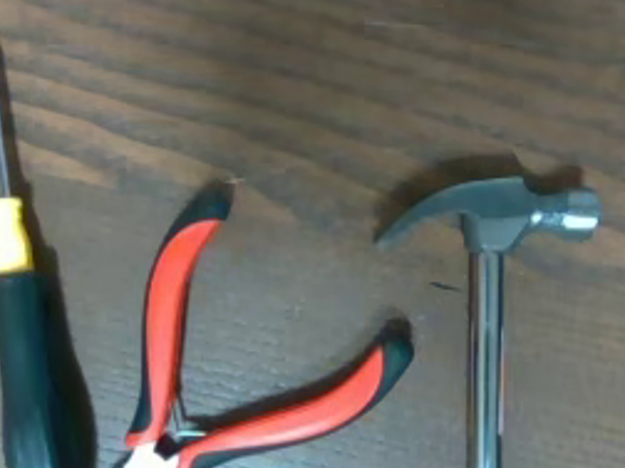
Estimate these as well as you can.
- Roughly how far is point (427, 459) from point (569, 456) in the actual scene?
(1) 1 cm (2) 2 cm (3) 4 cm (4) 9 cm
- 3
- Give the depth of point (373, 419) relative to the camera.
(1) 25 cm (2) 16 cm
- 1
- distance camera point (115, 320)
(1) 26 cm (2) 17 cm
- 1
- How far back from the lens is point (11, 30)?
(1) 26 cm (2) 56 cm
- 1
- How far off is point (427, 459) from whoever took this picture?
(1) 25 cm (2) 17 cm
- 1
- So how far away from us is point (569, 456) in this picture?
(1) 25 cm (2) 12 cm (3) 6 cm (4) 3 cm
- 1
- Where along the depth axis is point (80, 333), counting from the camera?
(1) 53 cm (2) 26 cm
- 2
